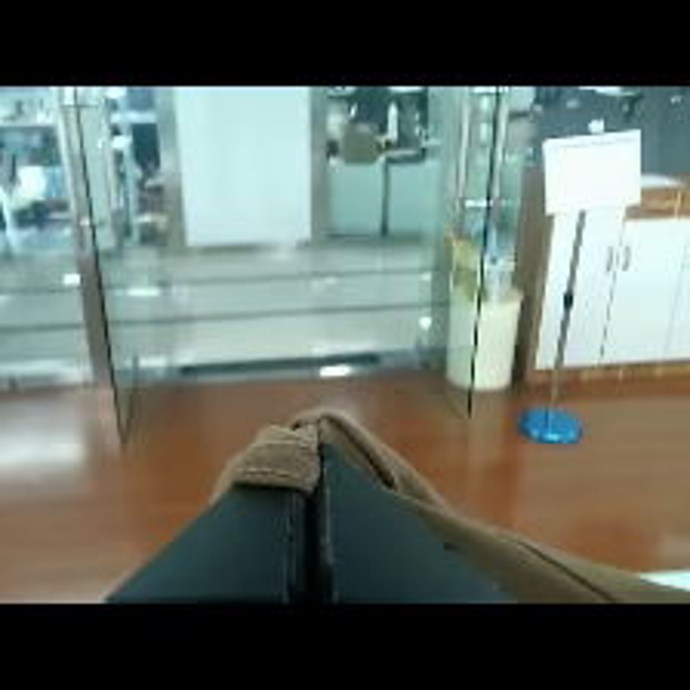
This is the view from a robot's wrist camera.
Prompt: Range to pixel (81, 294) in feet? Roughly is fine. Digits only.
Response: 8

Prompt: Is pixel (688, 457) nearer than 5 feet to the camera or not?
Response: No

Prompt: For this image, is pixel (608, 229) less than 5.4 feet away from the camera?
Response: No

